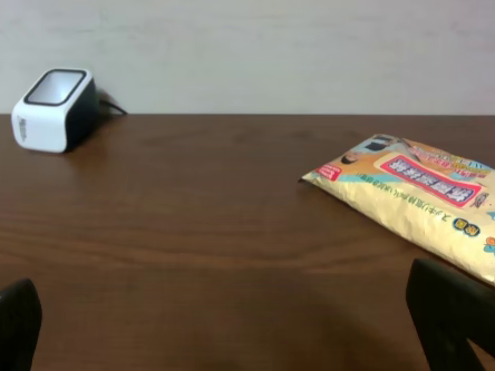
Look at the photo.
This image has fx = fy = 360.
The wipes packet @ column 452, row 204 is positioned to the gripper's right.
Along the camera's viewing axis, the wipes packet @ column 452, row 204 is 325 mm out.
